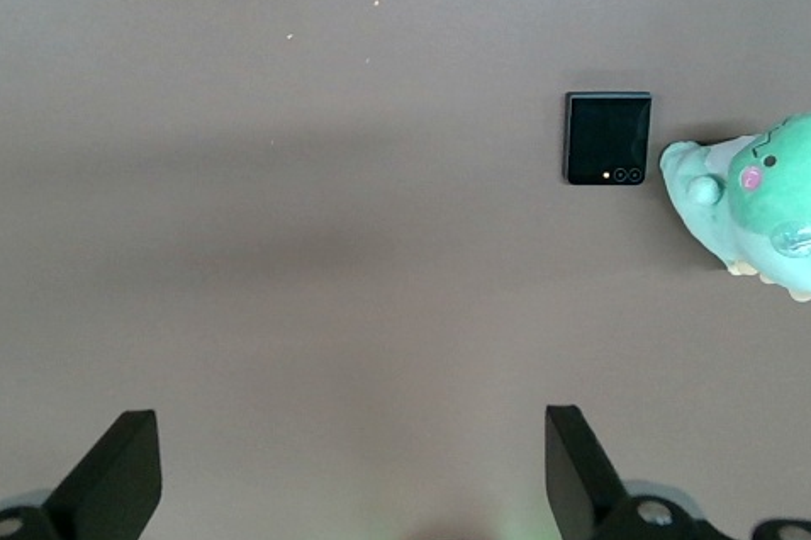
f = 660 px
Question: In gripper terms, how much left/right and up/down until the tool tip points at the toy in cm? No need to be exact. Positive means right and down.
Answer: [+27, -1]

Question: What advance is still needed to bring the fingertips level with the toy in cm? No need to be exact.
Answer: 27

